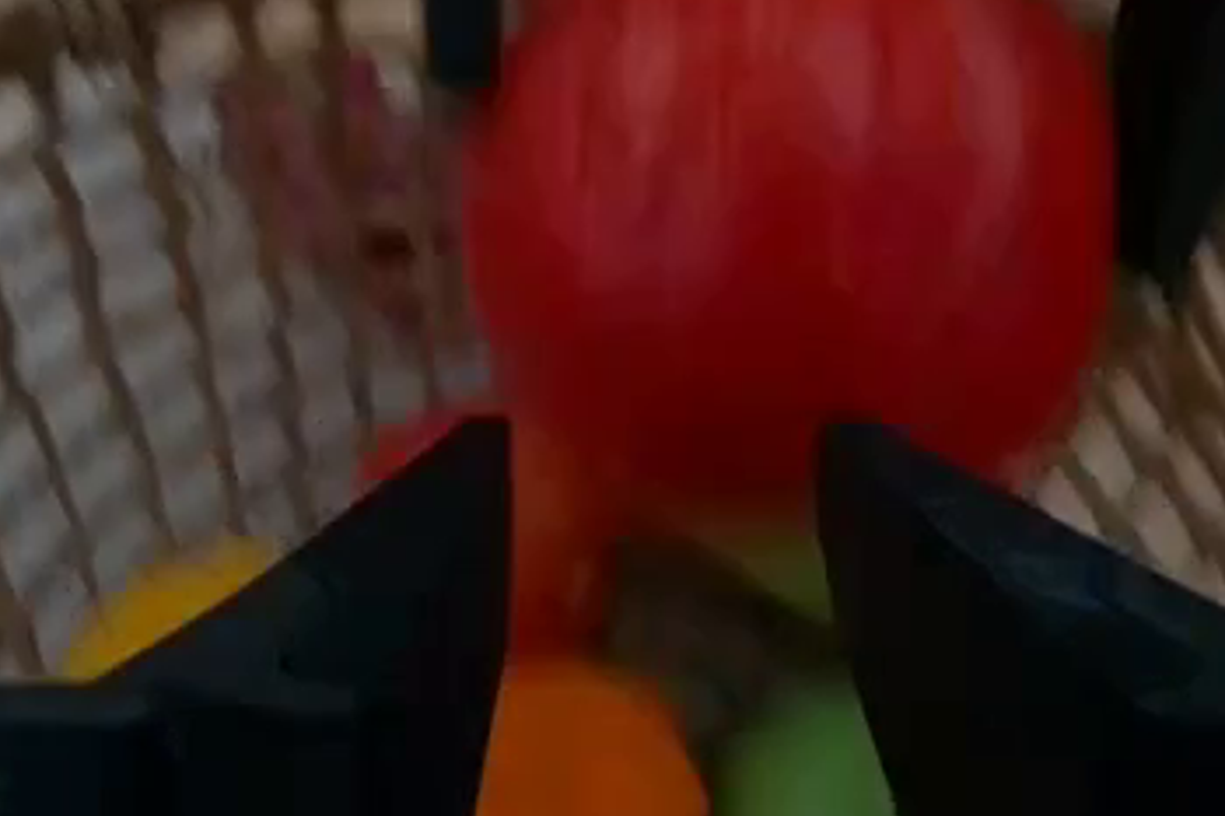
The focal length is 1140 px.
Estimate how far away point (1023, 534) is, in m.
0.078
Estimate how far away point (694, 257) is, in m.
0.120
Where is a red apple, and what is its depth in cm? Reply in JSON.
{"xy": [785, 197], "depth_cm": 11.8}
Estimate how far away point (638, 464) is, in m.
0.132
